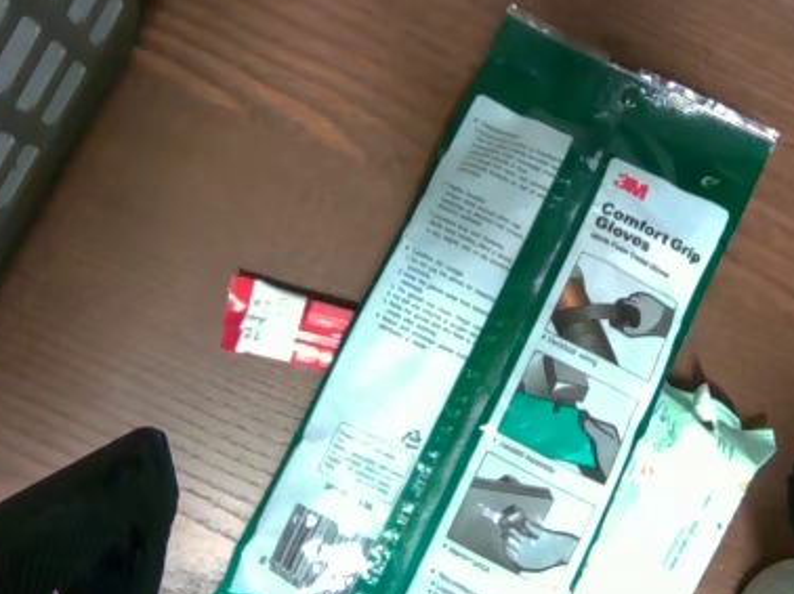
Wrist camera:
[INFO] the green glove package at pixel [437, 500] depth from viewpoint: 28 cm
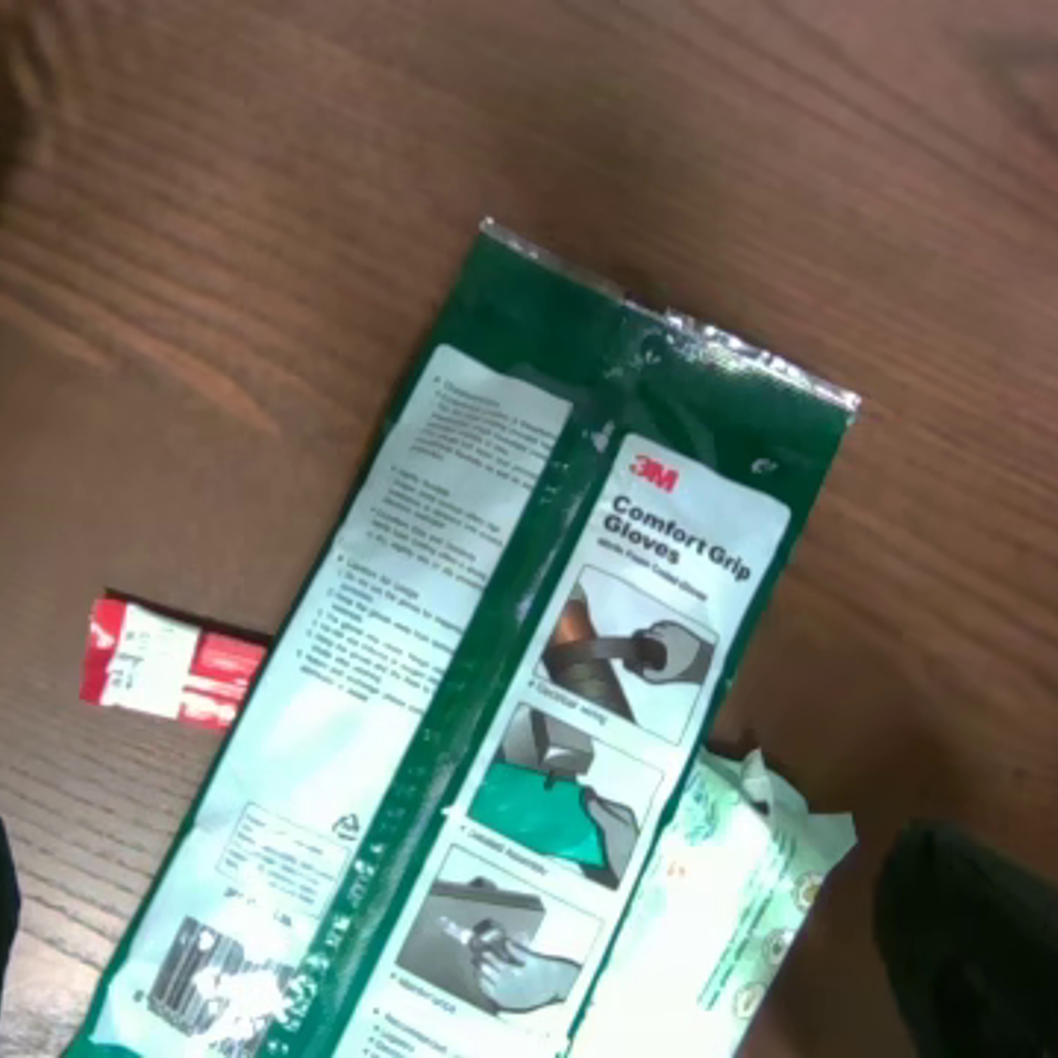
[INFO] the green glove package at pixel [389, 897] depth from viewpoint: 28 cm
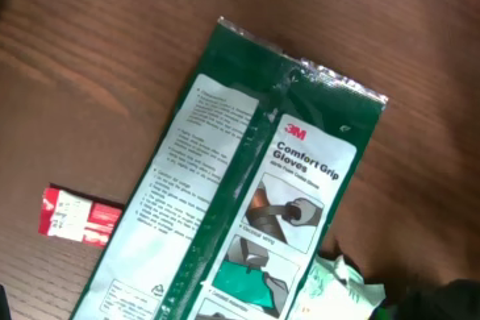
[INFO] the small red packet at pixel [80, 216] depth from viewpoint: 30 cm
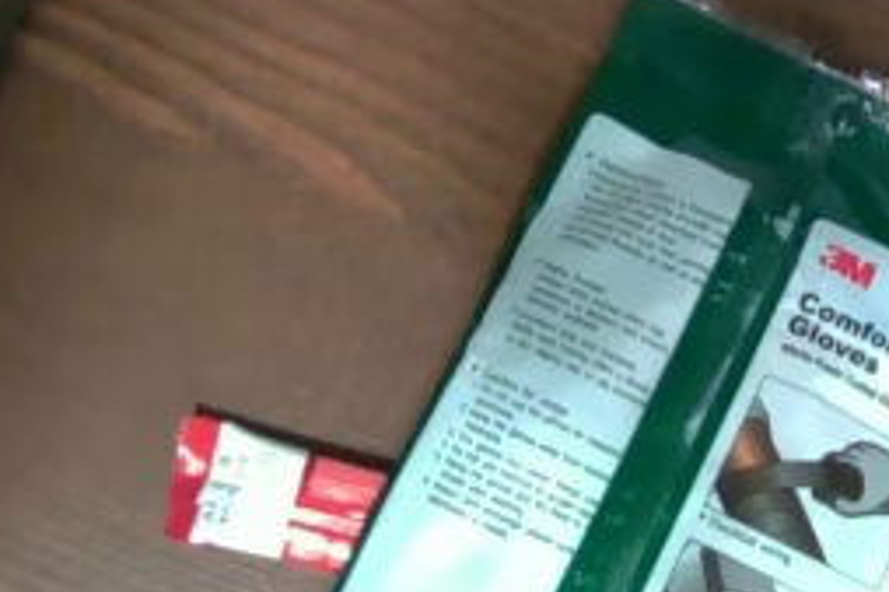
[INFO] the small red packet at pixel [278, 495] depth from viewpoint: 30 cm
